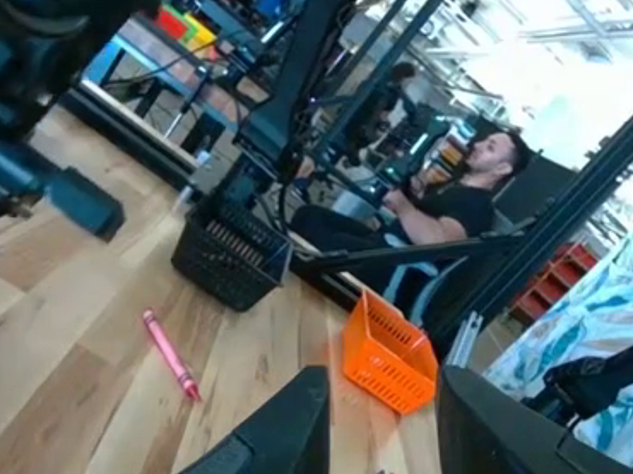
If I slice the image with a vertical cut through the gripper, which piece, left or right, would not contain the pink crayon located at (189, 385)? Right.
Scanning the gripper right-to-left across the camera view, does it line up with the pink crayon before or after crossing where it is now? After.
